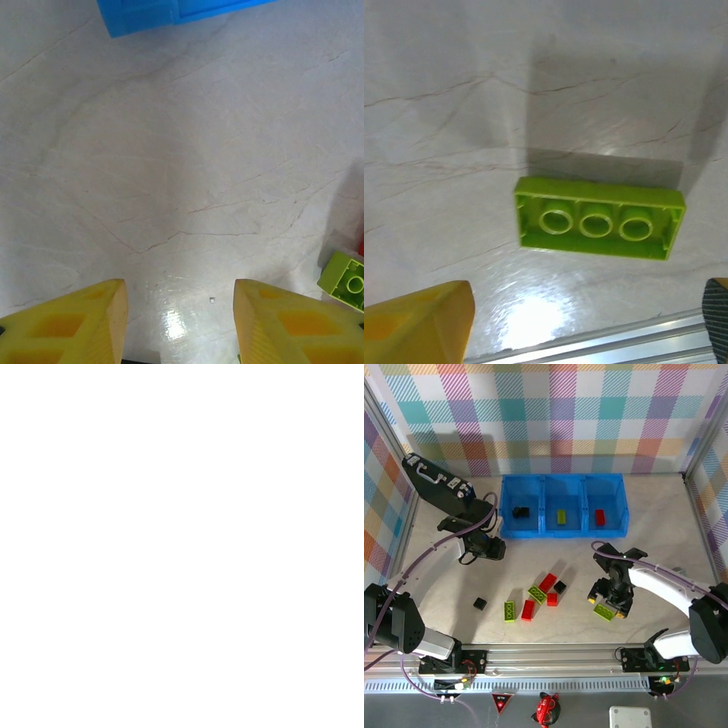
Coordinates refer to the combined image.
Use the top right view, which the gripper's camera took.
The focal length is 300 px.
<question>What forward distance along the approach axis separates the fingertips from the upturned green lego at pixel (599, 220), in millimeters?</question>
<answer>Around 35 mm forward.</answer>
